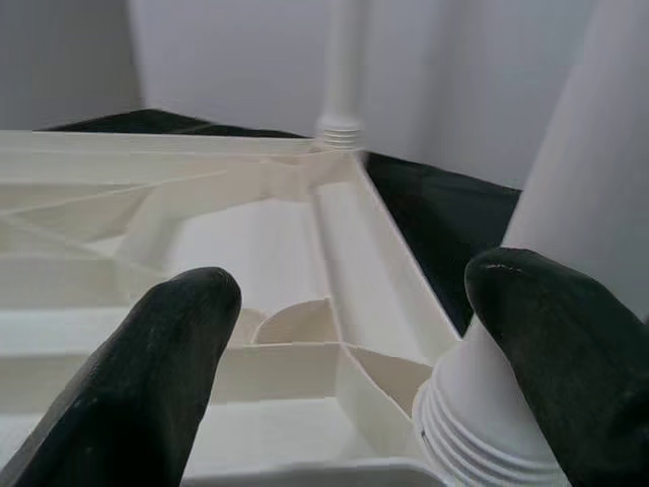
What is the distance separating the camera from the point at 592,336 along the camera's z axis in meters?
0.063

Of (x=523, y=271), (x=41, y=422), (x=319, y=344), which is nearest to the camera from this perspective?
(x=41, y=422)

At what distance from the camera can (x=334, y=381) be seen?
0.165m

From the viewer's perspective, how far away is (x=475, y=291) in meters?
0.097

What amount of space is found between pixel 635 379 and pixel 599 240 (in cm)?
3.8

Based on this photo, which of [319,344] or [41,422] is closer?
[41,422]

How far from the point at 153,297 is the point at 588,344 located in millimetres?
74

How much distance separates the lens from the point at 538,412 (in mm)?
76

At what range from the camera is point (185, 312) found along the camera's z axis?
0.235 ft

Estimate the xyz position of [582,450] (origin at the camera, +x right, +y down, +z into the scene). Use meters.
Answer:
(0.041, 0.033, 0.065)

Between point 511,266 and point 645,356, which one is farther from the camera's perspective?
point 511,266

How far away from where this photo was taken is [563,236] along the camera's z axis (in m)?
0.089

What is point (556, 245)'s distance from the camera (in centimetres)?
9.0

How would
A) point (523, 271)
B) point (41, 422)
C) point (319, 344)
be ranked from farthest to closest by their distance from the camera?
point (319, 344)
point (523, 271)
point (41, 422)

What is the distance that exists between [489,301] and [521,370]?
0.055 feet

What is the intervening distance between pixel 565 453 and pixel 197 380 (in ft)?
0.213

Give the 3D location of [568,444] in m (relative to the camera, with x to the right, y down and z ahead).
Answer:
(0.041, 0.034, 0.068)

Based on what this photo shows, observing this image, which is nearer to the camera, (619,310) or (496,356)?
(619,310)

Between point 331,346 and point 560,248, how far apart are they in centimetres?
9.5

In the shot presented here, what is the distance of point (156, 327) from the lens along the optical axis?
0.217ft

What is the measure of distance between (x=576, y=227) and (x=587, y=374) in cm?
3.7

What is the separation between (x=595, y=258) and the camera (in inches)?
3.43

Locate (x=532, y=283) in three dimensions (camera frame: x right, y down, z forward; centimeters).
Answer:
(3.9, 0.8, 7.7)
